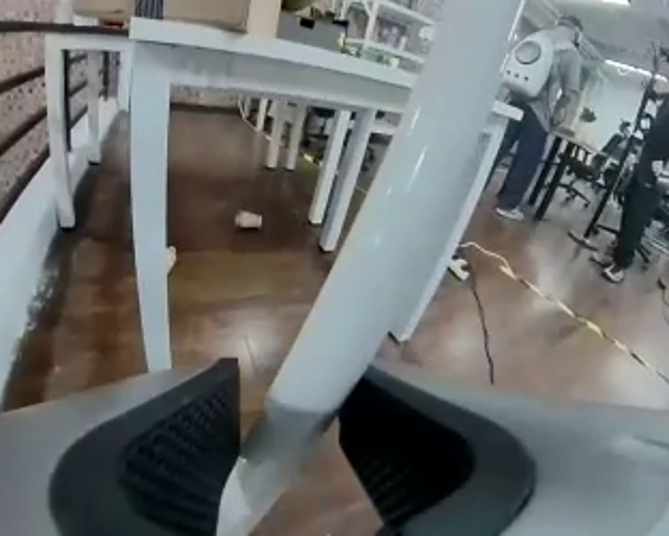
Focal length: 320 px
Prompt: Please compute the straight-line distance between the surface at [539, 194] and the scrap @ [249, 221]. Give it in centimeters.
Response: I get 310.5 cm.

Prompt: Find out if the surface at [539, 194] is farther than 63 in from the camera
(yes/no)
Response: Yes.

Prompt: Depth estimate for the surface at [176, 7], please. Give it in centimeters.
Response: 27.2 cm, roughly.

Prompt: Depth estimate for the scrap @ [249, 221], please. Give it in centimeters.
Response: Estimated at 137.1 cm.

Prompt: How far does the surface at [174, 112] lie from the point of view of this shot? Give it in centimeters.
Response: Estimated at 265.2 cm.

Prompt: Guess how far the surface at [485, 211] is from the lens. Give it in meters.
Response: That's 2.539 m.

